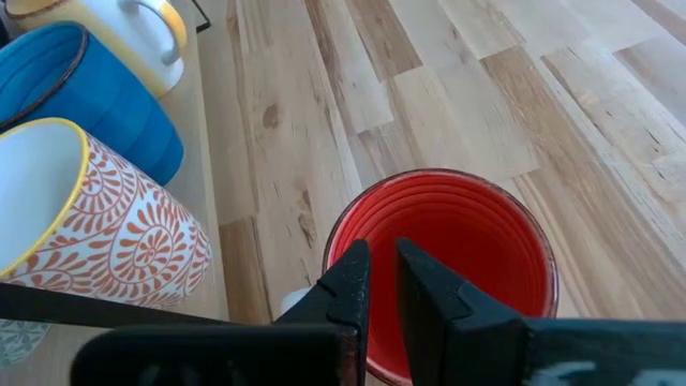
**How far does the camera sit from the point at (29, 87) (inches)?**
Approximately 9.1 inches.

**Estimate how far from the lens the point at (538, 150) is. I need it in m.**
It's about 0.255 meters away.

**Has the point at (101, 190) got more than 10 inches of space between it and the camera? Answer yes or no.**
no

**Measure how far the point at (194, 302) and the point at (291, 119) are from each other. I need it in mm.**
188 millimeters or so.

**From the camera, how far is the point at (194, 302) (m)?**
Roughly 0.215 meters from the viewpoint.

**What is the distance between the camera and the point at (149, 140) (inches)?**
Roughly 9.5 inches.

